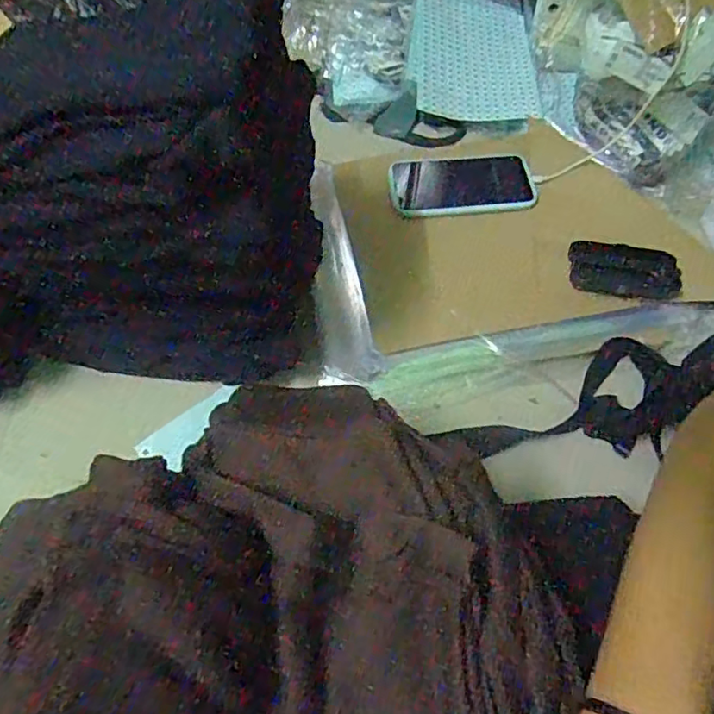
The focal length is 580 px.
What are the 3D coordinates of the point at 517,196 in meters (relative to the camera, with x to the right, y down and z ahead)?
(0.186, -0.186, 0.636)

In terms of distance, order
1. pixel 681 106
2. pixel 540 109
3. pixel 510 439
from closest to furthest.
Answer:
pixel 510 439 → pixel 681 106 → pixel 540 109

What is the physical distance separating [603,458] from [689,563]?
246mm

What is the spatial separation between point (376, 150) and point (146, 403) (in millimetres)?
422

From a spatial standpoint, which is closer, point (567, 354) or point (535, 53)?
point (567, 354)

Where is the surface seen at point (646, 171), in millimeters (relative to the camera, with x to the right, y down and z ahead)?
(353, -228, 656)

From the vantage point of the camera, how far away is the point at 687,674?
25.6 cm

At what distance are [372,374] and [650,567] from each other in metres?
0.318

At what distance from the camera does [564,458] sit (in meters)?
0.518

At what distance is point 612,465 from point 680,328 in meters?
0.168

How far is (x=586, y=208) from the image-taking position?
2.090 ft

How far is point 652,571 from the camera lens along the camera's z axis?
0.280 metres

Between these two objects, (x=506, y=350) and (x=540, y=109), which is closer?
(x=506, y=350)

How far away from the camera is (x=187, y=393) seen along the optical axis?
1.879 feet

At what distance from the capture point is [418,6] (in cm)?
79.4

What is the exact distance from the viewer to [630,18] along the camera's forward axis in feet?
1.778

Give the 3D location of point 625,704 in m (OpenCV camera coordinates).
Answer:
(0.117, 0.148, 0.258)

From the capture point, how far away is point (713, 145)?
0.627 m

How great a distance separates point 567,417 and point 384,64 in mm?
523

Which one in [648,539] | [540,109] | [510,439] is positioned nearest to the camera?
[648,539]

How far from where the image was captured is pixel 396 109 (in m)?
0.726

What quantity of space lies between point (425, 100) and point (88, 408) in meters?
0.522

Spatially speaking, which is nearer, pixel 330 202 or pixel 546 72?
pixel 330 202
